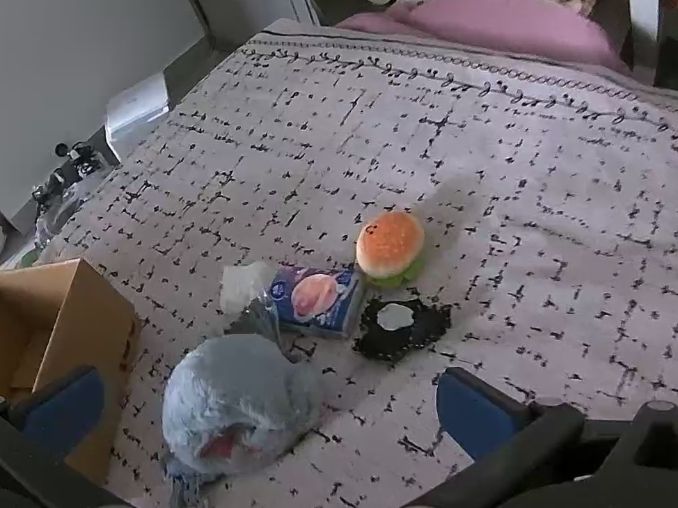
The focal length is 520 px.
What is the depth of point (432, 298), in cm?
35.8
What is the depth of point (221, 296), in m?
0.439
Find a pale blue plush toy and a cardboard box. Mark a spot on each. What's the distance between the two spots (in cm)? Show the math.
Pale blue plush toy: at (237, 409), depth ≈ 28.7 cm
Cardboard box: at (28, 327), depth ≈ 48.4 cm
Difference across the image ≈ 22.7 cm
Depth difference = 48.4 − 28.7 = 19.7 cm
Total distance = √(difference across the image² + depth difference²) = √(22.7² + 19.7²) = 30.1 cm
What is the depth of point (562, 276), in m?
0.318
